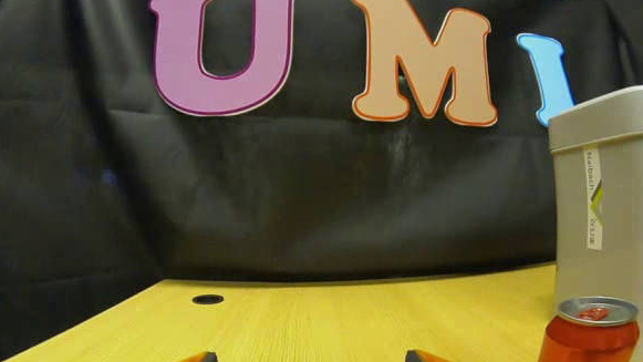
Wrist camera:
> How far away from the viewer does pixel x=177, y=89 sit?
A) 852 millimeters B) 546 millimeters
B
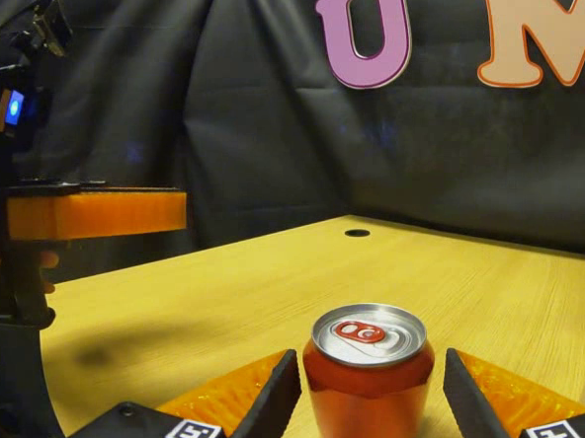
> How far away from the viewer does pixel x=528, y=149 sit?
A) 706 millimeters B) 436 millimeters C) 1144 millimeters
B
